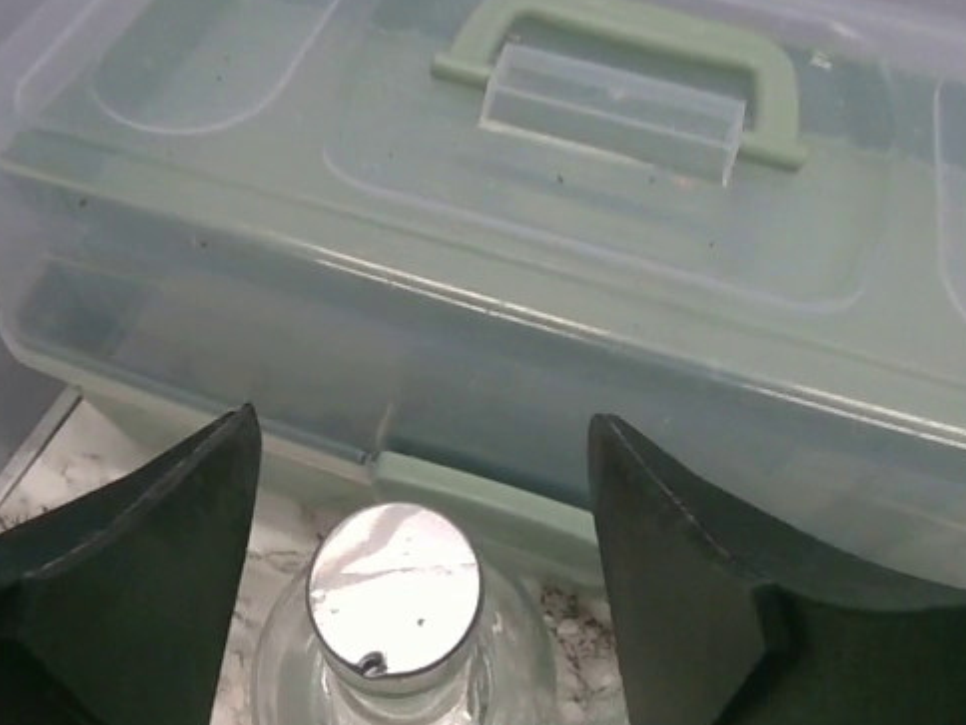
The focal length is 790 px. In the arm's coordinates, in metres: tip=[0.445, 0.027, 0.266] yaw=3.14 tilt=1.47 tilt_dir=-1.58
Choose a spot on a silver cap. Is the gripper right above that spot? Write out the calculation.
Silver cap: at (396, 574)
Spot straight below the gripper: (416, 510)
Error right in the picture ~ -0.004 m
Error up in the picture ~ -0.024 m
Picture right, in the arm's axes = (cos(yaw), sin(yaw)) = (cos(3.14), sin(3.14)) = (-1.000, 0.002)
Picture up, in the arm's axes = (-sin(yaw), cos(yaw)) = (-0.002, -1.000)
Move = error right * picture right + error up * picture up = -0.004 * (-1.000, 0.002) + (-0.024) * (-0.002, -1.000) = (0.004, 0.024) m
Target = tip + move = (0.445, 0.027) + (0.004, 0.024) = (0.449, 0.051) m
Distance to move = sqrt(0.004**2 + 0.024**2) = 0.024 m
Lined up (within 0.02 m)? 0.024 >= 0.02, so no
